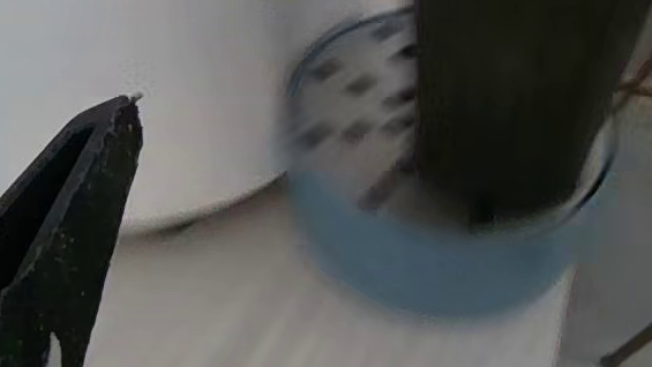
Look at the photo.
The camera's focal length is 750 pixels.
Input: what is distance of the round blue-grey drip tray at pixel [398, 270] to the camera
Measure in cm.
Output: Approx. 27.4 centimeters.
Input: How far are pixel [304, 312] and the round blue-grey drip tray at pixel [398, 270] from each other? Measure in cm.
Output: Approx. 4.2 centimeters.
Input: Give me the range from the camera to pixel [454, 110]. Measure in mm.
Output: Approx. 234 millimeters.
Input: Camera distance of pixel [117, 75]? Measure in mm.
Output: Approx. 249 millimeters.
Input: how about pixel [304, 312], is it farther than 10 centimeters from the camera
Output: Yes.
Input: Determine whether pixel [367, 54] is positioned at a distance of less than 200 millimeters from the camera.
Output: No.
